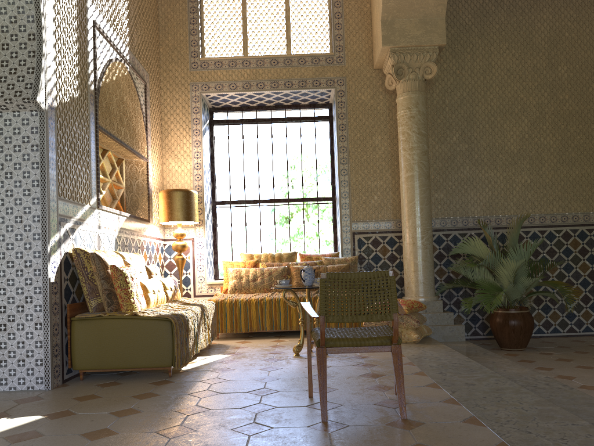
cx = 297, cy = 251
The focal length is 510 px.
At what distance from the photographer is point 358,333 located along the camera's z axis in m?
4.64

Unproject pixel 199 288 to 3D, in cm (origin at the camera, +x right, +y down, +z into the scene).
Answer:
(-202, 76, 1067)

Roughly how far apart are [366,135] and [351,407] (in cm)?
736

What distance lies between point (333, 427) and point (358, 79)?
8.46 metres

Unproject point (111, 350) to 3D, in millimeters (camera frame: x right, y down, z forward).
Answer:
(-2171, 1155, 6017)

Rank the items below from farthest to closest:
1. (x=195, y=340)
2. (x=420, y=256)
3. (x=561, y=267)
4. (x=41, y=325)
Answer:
(x=561, y=267), (x=420, y=256), (x=195, y=340), (x=41, y=325)

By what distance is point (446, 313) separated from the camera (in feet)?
31.1

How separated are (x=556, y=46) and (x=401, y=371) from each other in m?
9.52

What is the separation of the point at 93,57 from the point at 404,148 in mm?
5658

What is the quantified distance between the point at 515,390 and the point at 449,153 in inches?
266

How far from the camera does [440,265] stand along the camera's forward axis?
34.9 ft

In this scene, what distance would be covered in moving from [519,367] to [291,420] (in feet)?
13.1

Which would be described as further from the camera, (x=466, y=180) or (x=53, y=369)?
(x=466, y=180)

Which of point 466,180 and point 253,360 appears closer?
point 253,360

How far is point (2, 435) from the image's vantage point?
4112 millimetres

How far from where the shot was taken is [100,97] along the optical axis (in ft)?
24.3

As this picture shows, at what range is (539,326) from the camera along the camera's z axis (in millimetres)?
10592

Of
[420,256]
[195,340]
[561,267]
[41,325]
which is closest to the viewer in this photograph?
[41,325]

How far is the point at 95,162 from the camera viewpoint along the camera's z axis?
7173 millimetres

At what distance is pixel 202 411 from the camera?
181 inches

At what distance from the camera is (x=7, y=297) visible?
18.6 ft

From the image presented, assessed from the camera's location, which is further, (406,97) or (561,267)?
(561,267)

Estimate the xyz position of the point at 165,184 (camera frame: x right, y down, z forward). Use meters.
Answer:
(-2.75, -1.41, 10.75)
